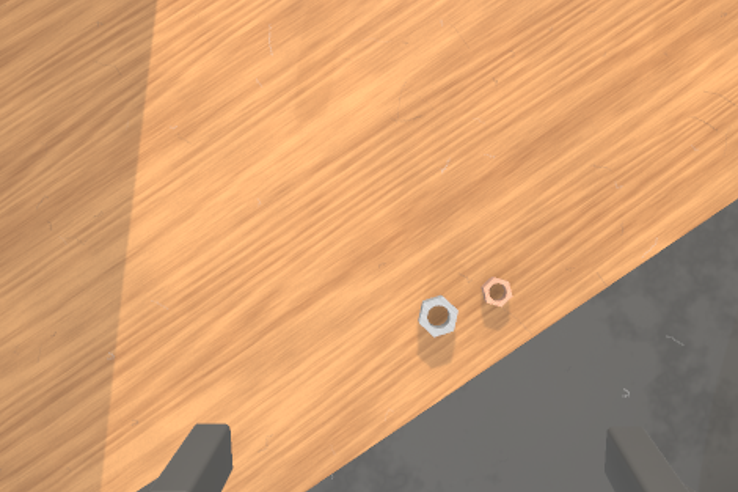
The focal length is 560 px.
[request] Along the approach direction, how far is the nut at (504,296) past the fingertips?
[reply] 57 millimeters
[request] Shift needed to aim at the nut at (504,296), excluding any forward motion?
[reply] right 32 millimeters, then up 25 millimeters
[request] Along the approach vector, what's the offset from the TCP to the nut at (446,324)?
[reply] 52 millimeters
